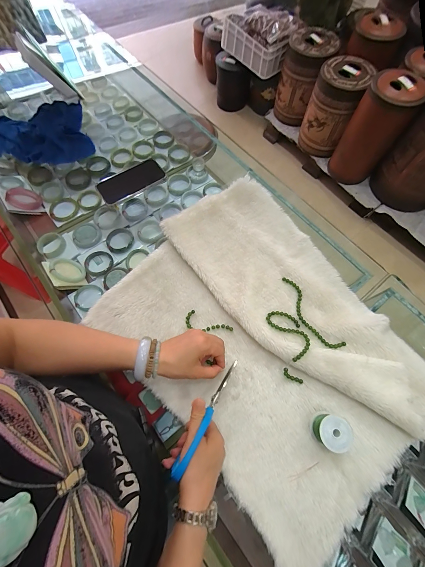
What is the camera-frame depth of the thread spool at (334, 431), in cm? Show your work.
Edges: (311, 431), (352, 431)
Actual size across the line of sight ≈ 6.5 cm
Size in pixels = 352 − 311 = 41 px
Focal length ≈ 250 px
Depth = focal length × actual size / size in pixels = 250 × 6.5 / 41 = 39.6 cm
